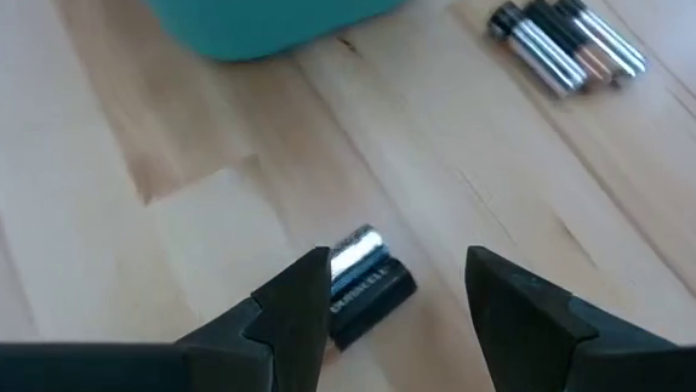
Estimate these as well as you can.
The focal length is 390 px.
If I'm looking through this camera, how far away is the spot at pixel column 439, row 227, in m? Depth: 0.14 meters.
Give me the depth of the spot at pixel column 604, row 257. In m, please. About 0.14 meters.
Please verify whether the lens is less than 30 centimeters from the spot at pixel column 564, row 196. Yes
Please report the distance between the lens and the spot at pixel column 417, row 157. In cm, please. 15 centimeters.
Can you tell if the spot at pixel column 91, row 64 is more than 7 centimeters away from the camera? Yes
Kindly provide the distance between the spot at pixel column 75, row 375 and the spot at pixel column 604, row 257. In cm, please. About 16 centimeters, straight-line.
